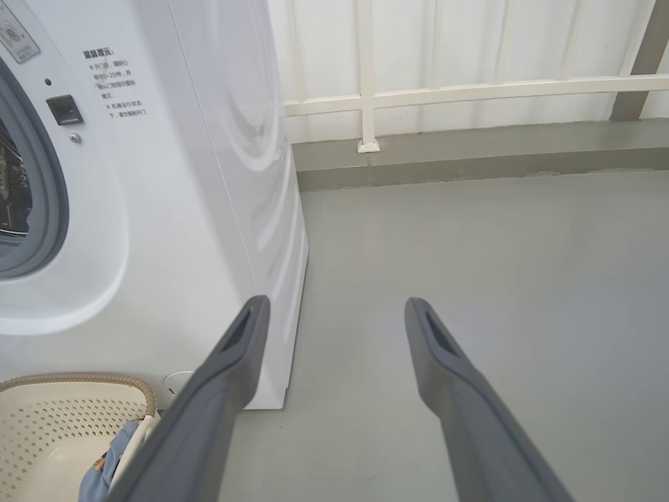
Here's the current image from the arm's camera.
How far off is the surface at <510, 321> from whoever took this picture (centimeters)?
62.5
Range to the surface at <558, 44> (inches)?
38.3
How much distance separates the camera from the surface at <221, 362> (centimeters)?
8.0
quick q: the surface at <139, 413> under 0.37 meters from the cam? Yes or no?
No
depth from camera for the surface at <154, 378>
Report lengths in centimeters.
46.5
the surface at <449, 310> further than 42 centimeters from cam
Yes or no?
Yes
